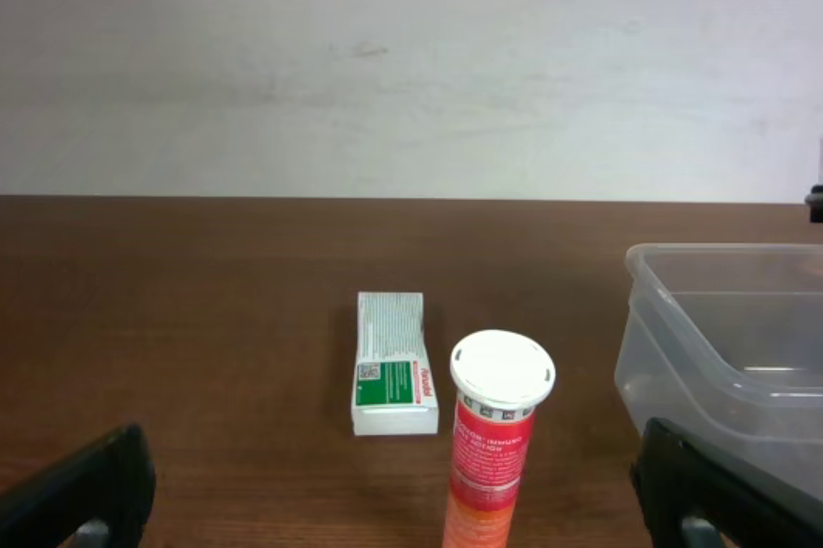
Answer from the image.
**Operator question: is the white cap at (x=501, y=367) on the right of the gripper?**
yep

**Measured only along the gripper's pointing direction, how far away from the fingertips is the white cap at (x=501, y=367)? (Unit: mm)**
About 61 millimetres.

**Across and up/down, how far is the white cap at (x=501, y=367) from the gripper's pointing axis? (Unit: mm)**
Aligning the claw with the white cap at (x=501, y=367) in the gripper's own frame takes 34 millimetres right and 27 millimetres down.

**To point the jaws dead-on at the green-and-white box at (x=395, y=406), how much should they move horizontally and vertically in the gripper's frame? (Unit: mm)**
Go 1 millimetre to the left and 129 millimetres down.

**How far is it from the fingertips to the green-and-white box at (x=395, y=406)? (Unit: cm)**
About 20.4 centimetres from the green-and-white box at (x=395, y=406).

